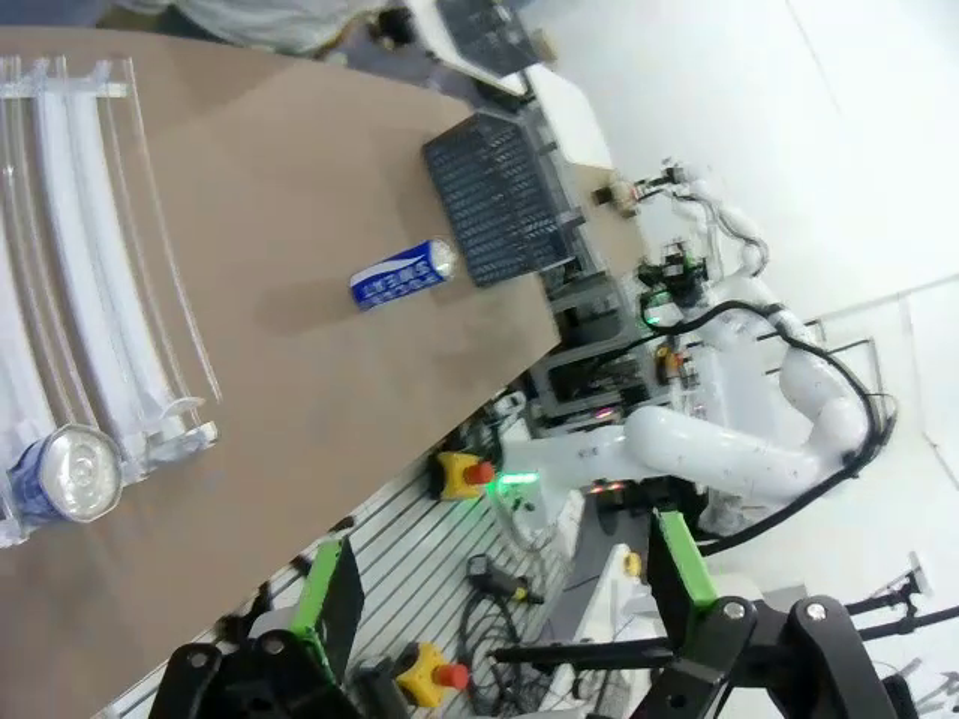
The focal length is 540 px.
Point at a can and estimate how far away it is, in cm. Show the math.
Position in the image: (424, 265)
Opposite edges: (396, 255), (410, 293)
Size in pixels = sqrt((410 - 396)**2 + (293 - 255)**2) = 40 px
Physical size ~ 5.0 cm
Depth = focal length * physical size / size in pixels = 540 * 5.0 / 40 = 67.5 cm
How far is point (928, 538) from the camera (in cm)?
222.9
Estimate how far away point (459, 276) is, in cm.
90.5
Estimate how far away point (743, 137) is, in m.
3.42
